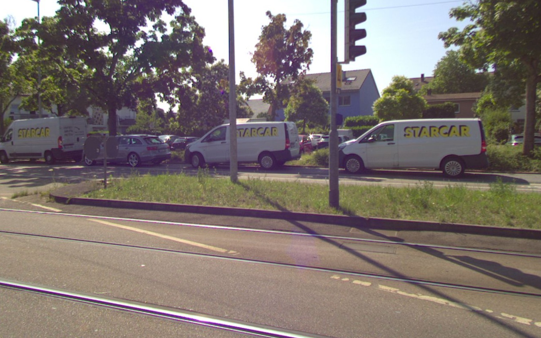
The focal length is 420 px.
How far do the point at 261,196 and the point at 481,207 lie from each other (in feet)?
12.0

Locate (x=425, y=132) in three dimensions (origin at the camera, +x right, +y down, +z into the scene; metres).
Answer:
(5.10, -1.20, 14.63)

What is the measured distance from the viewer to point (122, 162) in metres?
19.4

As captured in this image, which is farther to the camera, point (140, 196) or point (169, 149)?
point (169, 149)

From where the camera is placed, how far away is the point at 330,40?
7.20 m

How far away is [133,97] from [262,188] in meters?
18.5

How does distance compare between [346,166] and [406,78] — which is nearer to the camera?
[346,166]

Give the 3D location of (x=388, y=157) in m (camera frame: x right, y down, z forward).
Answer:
(3.99, -0.39, 14.96)

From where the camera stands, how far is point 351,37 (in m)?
7.06

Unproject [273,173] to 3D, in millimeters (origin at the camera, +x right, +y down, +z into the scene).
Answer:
(111, 153, 16731)

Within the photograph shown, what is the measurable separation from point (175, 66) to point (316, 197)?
17202 millimetres

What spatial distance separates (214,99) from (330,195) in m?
40.5

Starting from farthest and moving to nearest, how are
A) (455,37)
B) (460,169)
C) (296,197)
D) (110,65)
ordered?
(110,65)
(455,37)
(460,169)
(296,197)

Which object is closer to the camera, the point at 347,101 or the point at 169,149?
the point at 169,149

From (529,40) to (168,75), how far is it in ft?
64.6

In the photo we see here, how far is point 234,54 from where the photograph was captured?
9.78 metres

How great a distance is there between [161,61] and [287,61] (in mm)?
7354

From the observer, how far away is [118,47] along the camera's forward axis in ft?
76.2

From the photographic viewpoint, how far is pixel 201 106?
45.5 m

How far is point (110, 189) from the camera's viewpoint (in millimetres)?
9170

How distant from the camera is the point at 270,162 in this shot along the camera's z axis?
56.0 ft

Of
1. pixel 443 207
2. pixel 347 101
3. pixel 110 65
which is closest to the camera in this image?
pixel 443 207

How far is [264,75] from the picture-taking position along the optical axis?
725 inches
